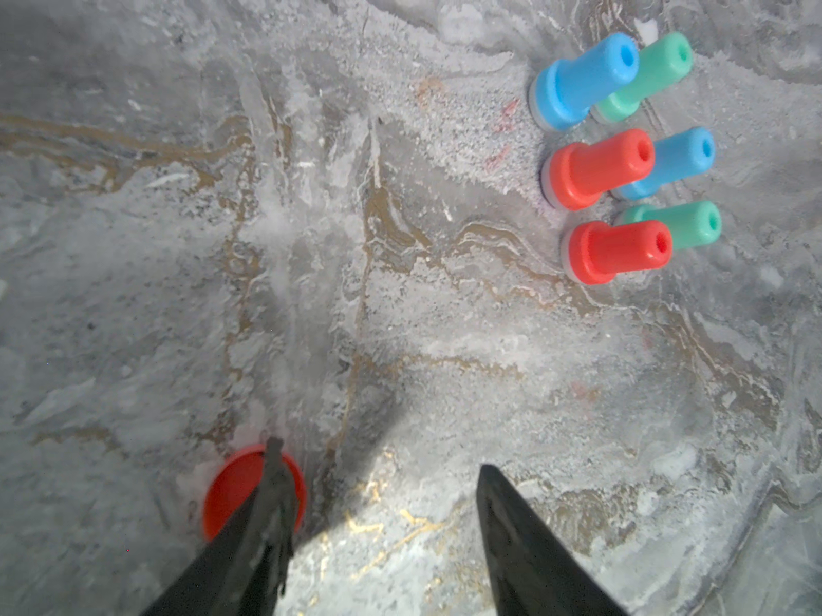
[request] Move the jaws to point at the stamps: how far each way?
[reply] 0.082 metres right and 0.067 metres up
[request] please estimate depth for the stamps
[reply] 0.133 metres
